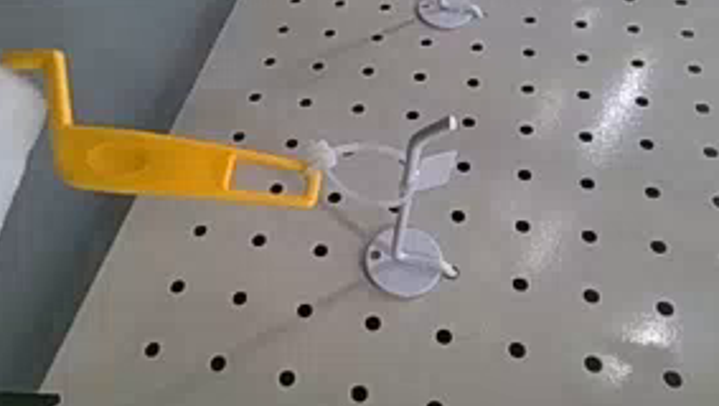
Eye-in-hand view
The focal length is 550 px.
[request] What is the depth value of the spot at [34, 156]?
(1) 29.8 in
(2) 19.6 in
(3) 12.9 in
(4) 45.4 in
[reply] 3
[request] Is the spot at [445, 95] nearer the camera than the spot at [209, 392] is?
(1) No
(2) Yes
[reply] 1
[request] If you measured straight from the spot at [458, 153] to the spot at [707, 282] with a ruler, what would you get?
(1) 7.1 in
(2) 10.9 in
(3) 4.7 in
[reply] 3
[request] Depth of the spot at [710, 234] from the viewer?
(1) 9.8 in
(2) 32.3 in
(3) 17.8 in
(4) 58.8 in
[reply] 1
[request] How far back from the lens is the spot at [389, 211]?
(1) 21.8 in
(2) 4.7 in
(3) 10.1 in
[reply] 3
